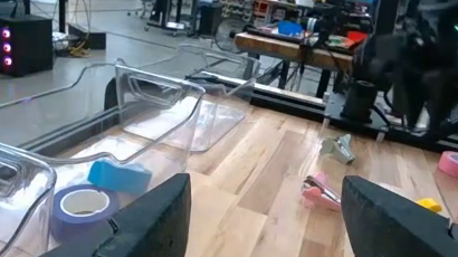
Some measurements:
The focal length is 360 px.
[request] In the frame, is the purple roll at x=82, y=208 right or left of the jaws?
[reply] left
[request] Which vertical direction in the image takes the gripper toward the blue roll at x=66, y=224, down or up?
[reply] down
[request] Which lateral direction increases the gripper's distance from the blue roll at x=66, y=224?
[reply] right
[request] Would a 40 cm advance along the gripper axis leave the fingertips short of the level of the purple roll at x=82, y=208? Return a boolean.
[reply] false
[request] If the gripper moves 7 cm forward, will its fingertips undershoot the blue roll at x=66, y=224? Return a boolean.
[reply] true
